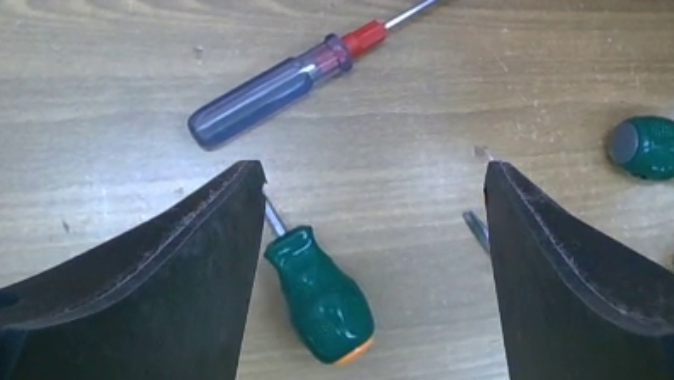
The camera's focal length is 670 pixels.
[request] Compared with the short green screwdriver at [654, 149], does the green stubby screwdriver at [329, 305] have more room between it and the photo's bottom edge? Answer in JSON.
[reply] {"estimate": "no"}
[request] Tapping the short green screwdriver at [654, 149] on its left edge sends it which way, away from the centre or toward the centre of the image? Answer in JSON.
[reply] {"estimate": "away from the centre"}
[request] Would shoving the short green screwdriver at [654, 149] rightward bring it closer to the middle of the picture? Answer in JSON.
[reply] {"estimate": "no"}
[request] Turning the photo 90 degrees so its left edge becomes the bottom, would the blue-handled screwdriver at [290, 80] be above or below the gripper? Answer in JSON.
[reply] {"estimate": "below"}
